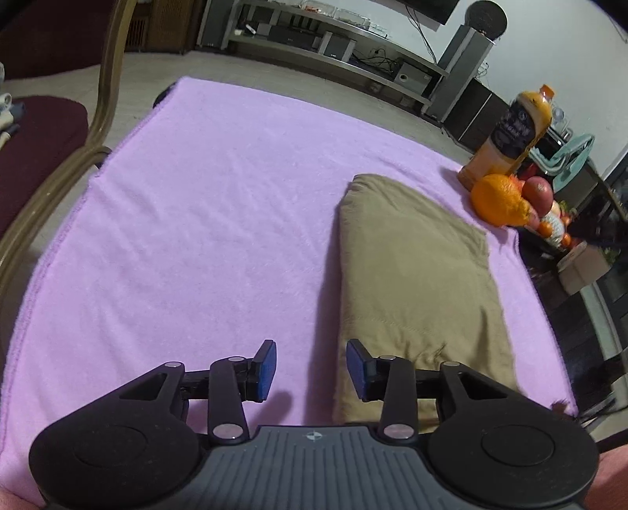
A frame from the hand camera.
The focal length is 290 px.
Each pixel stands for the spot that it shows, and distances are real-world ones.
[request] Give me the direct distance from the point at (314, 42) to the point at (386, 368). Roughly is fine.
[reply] 2.3 m
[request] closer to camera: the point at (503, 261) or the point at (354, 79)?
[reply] the point at (503, 261)
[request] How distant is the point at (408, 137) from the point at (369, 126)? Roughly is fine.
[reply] 1.4 m
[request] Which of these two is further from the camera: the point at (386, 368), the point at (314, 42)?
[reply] the point at (314, 42)
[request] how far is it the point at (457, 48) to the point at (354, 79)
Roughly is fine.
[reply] 0.9 m
